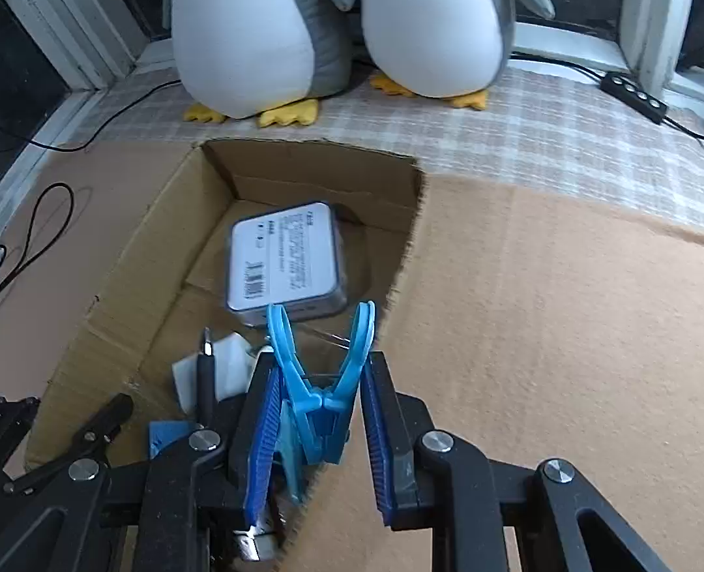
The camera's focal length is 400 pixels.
range delta the spot at pixel column 105, row 210 minus the spot at pixel column 523, row 293 - 4.8 inches.
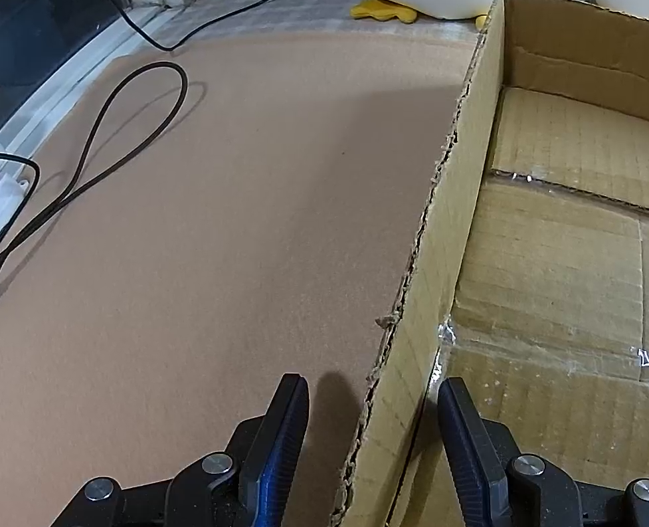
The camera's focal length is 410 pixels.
range delta the spot at pixel column 35, row 241 minus the spot at pixel column 394, row 294 - 3.0 inches.
